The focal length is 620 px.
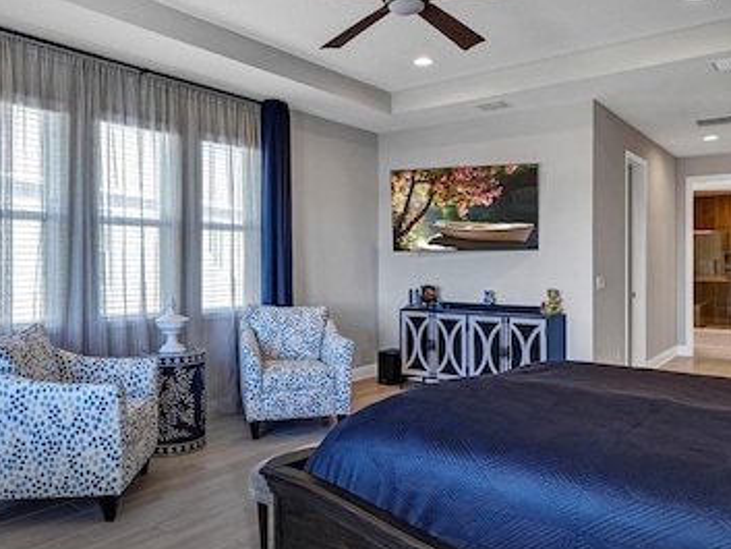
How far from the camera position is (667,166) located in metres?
7.52

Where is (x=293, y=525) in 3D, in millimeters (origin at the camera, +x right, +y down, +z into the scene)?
(-213, 739, 1837)

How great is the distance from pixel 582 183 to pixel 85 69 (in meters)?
3.92

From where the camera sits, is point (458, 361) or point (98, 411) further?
point (458, 361)

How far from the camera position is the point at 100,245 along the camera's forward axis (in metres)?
4.10

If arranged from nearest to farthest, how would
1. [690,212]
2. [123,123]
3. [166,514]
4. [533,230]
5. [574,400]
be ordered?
[574,400] < [166,514] < [123,123] < [533,230] < [690,212]

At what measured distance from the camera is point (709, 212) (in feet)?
34.6

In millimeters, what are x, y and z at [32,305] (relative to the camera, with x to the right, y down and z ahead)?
(-2013, 185, 3768)

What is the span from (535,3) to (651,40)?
1061 millimetres

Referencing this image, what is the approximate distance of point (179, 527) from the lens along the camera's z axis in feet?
9.54

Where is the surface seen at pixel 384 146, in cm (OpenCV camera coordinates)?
(20, -135, 647)

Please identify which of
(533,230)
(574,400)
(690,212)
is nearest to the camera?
(574,400)

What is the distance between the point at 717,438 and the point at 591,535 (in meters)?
0.53

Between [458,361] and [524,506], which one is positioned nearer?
[524,506]

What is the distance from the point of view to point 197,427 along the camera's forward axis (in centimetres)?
409

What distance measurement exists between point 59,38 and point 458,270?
3.83 m

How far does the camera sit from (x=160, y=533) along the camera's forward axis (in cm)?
285

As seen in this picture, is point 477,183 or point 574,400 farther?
point 477,183

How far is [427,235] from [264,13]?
2770 mm

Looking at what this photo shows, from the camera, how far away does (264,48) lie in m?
4.38

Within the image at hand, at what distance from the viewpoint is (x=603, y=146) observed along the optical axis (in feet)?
17.8

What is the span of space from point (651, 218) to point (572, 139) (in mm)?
2197

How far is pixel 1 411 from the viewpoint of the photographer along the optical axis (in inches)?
113
